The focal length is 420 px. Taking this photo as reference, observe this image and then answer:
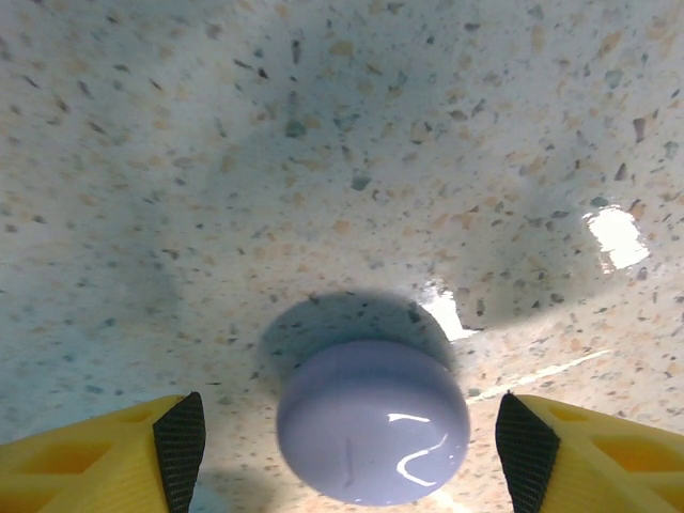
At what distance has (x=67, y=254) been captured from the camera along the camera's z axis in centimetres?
10.3

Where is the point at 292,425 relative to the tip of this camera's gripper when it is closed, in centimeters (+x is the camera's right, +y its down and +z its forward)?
(-1.3, 0.3, 0.3)

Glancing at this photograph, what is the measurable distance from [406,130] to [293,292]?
0.153ft

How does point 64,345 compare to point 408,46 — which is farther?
point 64,345

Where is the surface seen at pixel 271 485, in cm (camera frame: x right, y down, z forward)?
(-2.4, 7.7, 14.1)

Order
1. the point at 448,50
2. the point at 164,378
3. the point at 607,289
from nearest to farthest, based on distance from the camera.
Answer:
the point at 448,50, the point at 607,289, the point at 164,378

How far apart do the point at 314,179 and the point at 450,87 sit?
3.2 cm

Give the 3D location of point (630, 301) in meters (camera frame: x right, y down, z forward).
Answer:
(0.068, 0.010, 0.099)

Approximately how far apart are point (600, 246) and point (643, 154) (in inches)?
0.82

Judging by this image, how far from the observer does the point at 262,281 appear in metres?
0.103

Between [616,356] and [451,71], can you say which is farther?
[616,356]

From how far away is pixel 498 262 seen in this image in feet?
0.316

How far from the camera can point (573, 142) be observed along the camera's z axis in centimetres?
8.3

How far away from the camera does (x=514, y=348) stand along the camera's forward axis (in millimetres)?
108

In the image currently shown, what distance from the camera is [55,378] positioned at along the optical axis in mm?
124

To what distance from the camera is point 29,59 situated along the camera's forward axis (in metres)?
0.082

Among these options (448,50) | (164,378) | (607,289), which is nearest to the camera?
(448,50)

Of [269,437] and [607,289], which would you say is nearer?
[607,289]

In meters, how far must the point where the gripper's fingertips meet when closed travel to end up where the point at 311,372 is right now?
0.013

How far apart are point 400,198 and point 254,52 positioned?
4.1cm

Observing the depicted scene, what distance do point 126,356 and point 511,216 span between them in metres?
0.108

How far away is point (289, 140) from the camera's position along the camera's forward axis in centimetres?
8.6

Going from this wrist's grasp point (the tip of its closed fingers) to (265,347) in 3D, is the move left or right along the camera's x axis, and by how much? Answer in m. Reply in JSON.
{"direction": "left", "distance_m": 0.022}

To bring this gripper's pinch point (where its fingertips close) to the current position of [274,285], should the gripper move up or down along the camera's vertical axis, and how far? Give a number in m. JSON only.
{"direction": "up", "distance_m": 0.028}

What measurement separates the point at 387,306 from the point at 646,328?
64mm

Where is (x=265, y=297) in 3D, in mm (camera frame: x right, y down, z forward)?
(-20, 9, 105)

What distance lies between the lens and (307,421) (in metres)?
0.093
